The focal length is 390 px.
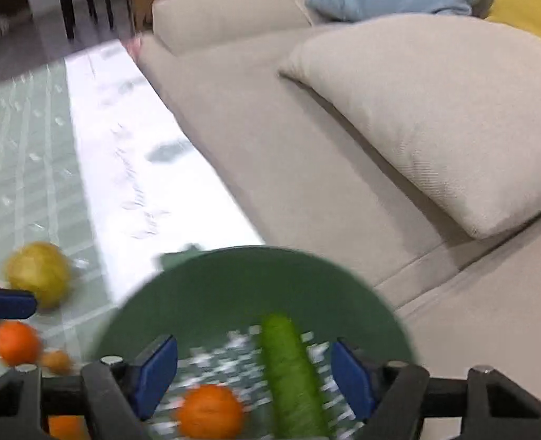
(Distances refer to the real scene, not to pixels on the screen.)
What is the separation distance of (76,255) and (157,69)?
0.494 meters

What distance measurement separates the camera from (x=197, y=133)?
526 mm

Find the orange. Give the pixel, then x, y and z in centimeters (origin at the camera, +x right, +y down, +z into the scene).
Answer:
(210, 412), at (-3.7, 12.0, 22.5)

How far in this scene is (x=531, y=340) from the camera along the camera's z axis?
10.47 inches

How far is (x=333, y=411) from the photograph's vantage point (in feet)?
0.830

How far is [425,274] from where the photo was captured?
0.350 metres

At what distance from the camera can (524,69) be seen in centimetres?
40.6

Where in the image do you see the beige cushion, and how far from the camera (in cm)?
(462, 111), 36.3 cm

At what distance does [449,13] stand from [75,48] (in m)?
2.668

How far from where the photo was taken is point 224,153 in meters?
0.484

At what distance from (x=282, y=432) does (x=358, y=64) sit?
426 mm

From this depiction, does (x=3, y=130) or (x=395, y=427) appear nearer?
(x=395, y=427)

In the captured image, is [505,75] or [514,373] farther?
[505,75]

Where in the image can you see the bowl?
(209, 285)

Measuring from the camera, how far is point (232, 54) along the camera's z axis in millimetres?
732

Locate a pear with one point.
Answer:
(39, 273)

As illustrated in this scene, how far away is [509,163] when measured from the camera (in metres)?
0.318

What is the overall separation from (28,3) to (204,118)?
5.124 metres

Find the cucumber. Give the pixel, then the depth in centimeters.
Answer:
[296,385], 22.8 centimeters

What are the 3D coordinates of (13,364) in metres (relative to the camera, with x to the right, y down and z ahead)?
(-0.220, 0.120, 0.269)

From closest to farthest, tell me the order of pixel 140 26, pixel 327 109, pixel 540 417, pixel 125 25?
1. pixel 540 417
2. pixel 327 109
3. pixel 140 26
4. pixel 125 25

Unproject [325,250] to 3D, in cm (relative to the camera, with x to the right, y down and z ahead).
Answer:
(5.1, 2.8, 36.4)
